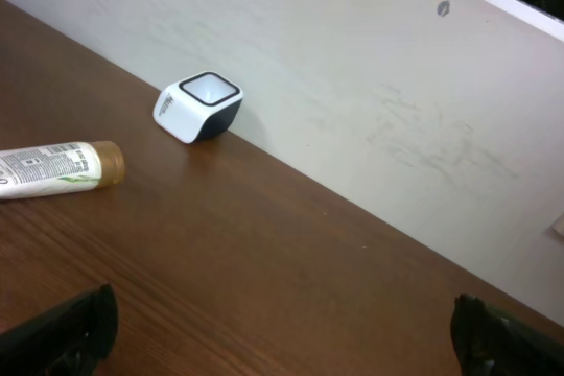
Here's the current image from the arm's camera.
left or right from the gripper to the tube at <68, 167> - Left.
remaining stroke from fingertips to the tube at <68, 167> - 8.3 inches.
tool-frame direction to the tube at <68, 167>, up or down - Down.
